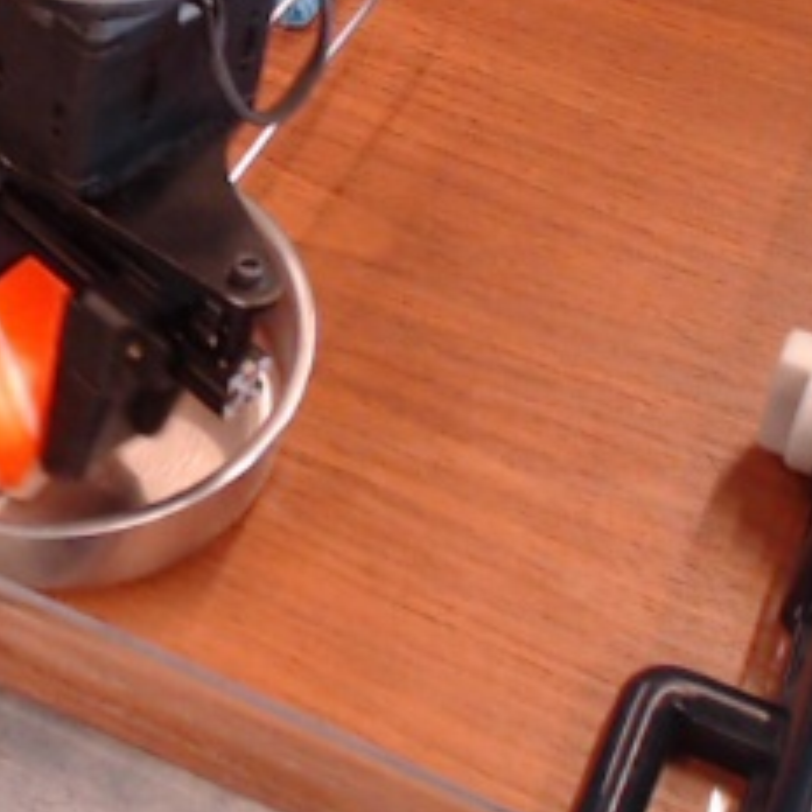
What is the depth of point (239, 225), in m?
0.36
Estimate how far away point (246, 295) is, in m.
0.35
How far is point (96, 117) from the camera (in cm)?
35.5
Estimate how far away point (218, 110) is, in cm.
38.2
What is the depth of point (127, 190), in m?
0.37
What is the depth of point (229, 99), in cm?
38.2
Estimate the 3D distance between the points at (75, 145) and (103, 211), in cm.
1.3
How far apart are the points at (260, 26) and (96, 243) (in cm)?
4.9
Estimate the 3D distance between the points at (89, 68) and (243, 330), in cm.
5.3
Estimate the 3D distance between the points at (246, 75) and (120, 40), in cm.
4.2
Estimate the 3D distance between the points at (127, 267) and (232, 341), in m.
0.03
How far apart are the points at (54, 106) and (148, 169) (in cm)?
2.4
